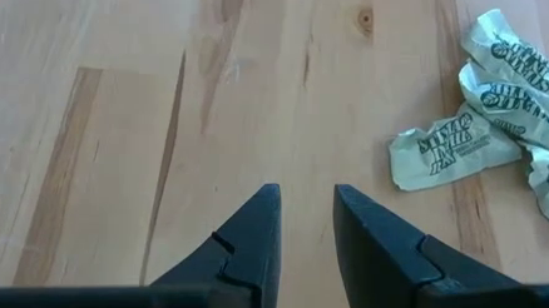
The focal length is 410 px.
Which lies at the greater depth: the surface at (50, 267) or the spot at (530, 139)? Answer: spot at (530, 139)
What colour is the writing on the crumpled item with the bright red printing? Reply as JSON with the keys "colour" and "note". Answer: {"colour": "dark", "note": "The printing on the crumpled item is dark, not bright red."}
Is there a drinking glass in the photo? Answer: No, there isn't one.
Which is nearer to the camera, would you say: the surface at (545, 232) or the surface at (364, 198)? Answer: surface at (364, 198)
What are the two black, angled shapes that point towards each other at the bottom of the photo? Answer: They are the fingers of a gripper.
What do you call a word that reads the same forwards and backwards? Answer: A palindrome
